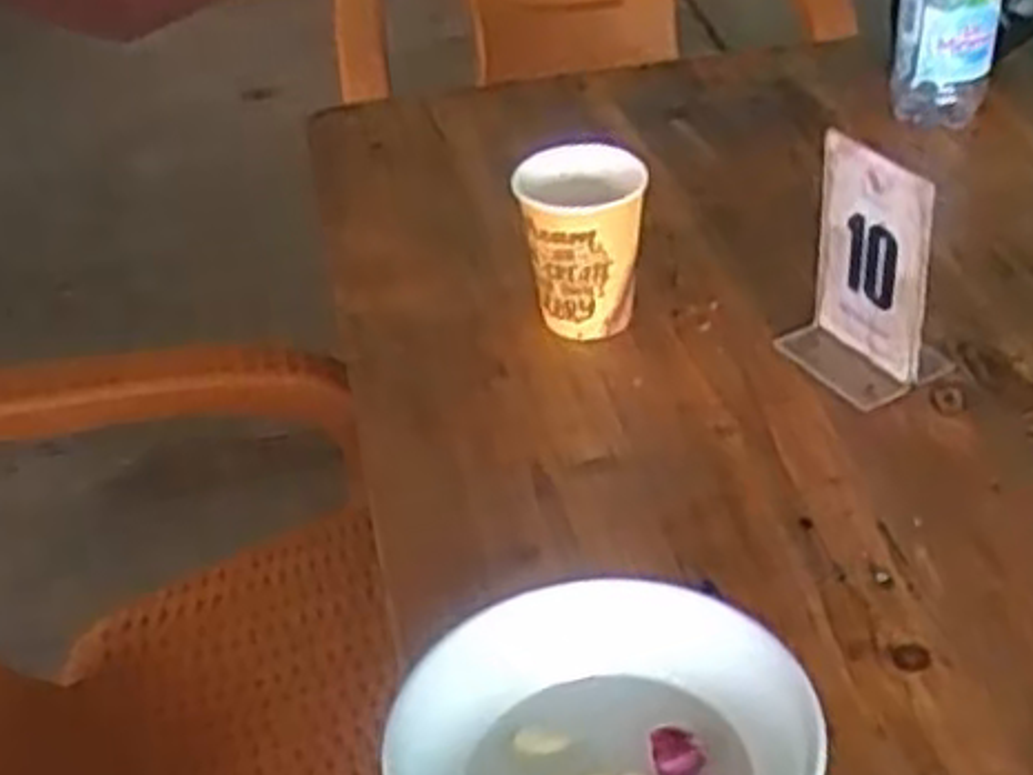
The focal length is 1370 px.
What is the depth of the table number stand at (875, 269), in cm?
72.2
